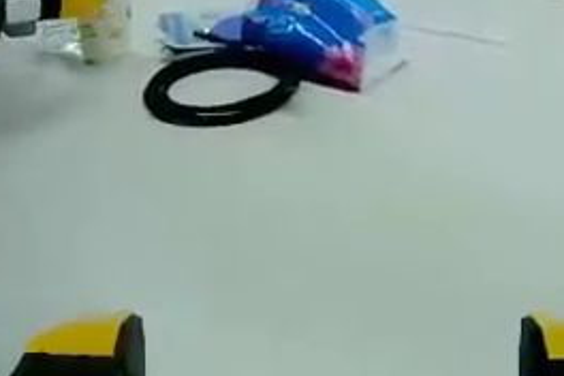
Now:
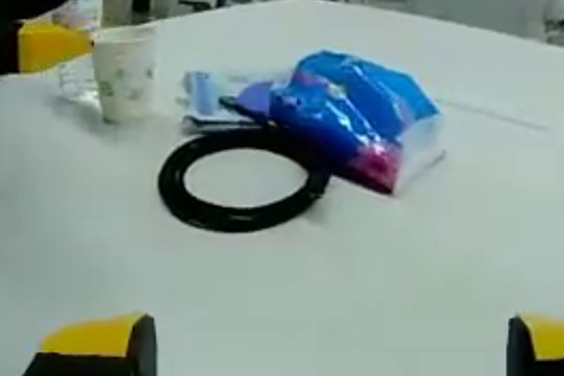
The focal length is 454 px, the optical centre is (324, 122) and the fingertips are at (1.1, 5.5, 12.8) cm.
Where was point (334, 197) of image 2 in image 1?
[304, 96]
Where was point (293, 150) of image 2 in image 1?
[265, 65]
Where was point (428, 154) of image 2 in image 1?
[390, 60]
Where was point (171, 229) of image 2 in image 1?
[156, 133]
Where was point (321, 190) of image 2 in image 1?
[292, 91]
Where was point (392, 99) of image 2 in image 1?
[351, 7]
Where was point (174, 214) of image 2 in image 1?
[158, 118]
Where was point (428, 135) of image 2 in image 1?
[388, 41]
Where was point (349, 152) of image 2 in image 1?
[316, 59]
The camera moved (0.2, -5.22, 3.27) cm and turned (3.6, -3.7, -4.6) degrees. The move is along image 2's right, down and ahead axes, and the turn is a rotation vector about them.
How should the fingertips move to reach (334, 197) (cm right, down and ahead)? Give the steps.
Match in image 1: (304, 96)
Lens distortion: small
Without the rotation = (304, 96) rotated by (-3.6, 3.7, 4.6) degrees = (334, 124)
Shift in y = 124 - 197 = -73 px
Pixels from centre = 124 - 122 = 2 px
Depth = (focal length * move down - pixels from centre * move ahead) / shift = (454 * (-5.22) - 2 * 3.27) / (-73) = (-2369.88 - 6.54) / (-73) = -2376.42 / (-73) = 32.6 cm
Right of the camera = (x - centre x) * depth / focal length = (334 - 324) * 32.6 / 454 = 0.7 cm
Down from the camera = (y - centre y) * depth / focal length = (197 - 122) * 32.6 / 454 = 5.4 cm
From the fingertips = (right, down, depth) - fingertips = (0.7, 5.4, 32.6) - (1.1, 5.5, 12.8) = (-0.4, -0.1, 19.8) cm
Would the fingertips close on that exact spot? no
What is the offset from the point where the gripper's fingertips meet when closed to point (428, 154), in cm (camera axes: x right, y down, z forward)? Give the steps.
Match in image 1: (390, 60)
Lens distortion: small
Without the rotation = (390, 60) rotated by (-3.6, 3.7, 4.6) degrees = (423, 95)
Shift in y = 95 - 154 = -59 px
Pixels from centre = 95 - 122 = -27 px
Depth = (focal length * move down - pixels from centre * move ahead) / shift = (454 * (-5.22) - (-27) * 3.27) / (-59) = (-2369.88 - (-88.29)) / (-59) = -2281.59 / (-59) = 38.7 cm
Right of the camera: about 9.0 cm
Down from the camera: about 2.9 cm
From the fingertips = (right, down, depth) - fingertips = (9.0, 2.9, 38.7) - (1.1, 5.5, 12.8) = (7.9, -2.6, 25.9) cm
Would the fingertips close on that exact spot? no
